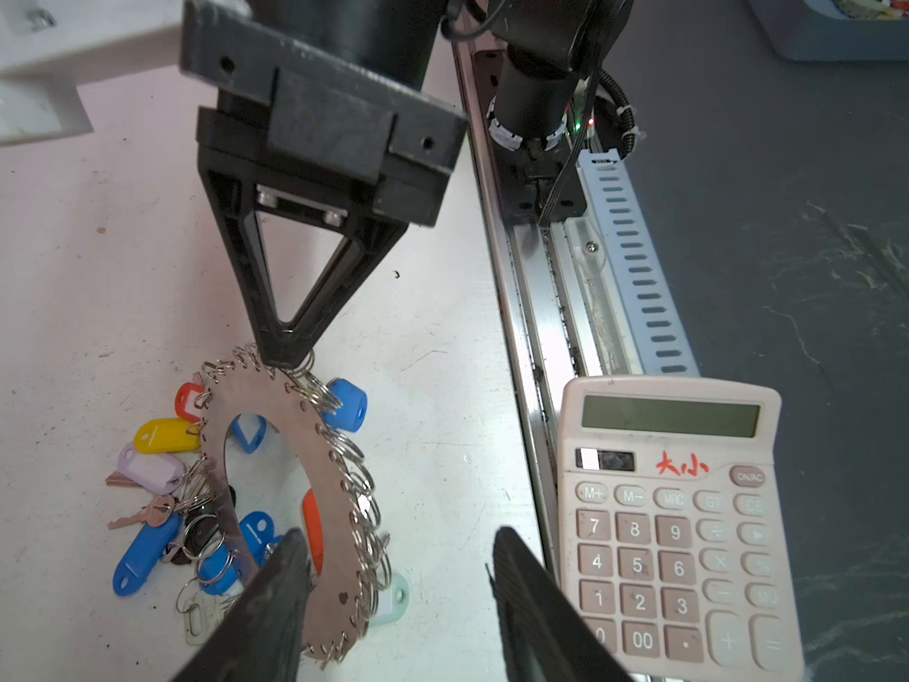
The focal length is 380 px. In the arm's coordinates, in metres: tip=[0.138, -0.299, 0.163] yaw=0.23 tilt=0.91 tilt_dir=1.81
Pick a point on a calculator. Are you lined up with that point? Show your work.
Calculator: pixel (676, 576)
Spot straight below the gripper: (402, 540)
Error right in the picture ≈ 0.147 m
Error up in the picture ≈ -0.017 m
Picture right, in the arm's axes = (cos(yaw), sin(yaw)) = (cos(0.23), sin(0.23)) = (0.974, 0.228)
Picture up, in the arm's axes = (-sin(yaw), cos(yaw)) = (-0.228, 0.974)
Move = error right * picture right + error up * picture up = 0.147 * (0.974, 0.228) + (-0.017) * (-0.228, 0.974) = (0.147, 0.017) m
Target = tip + move = (0.138, -0.299) + (0.147, 0.017) = (0.285, -0.282) m
Distance to move = sqrt(0.147^2 + 0.017^2) = 0.148 m
Lined up (within 0.02 m)? 0.148 >= 0.02, so no
